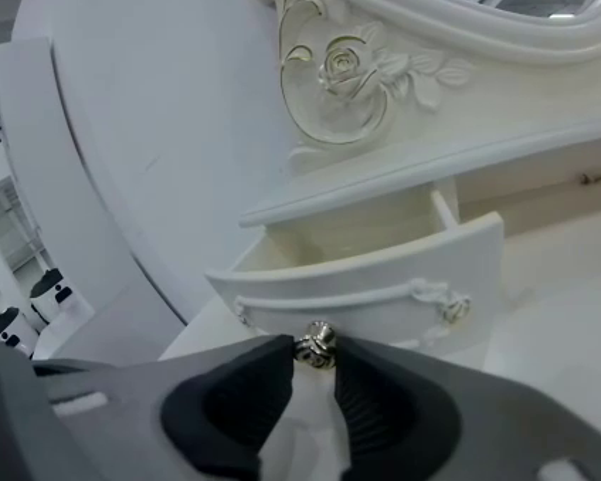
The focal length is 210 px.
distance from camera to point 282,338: 10.4 centimetres
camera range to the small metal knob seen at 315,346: 10.6 centimetres
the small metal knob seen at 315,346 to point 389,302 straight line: 4.5 centimetres
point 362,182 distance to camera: 12.6 centimetres
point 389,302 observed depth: 9.5 centimetres
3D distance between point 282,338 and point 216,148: 36.0 centimetres
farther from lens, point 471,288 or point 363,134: Point 363,134
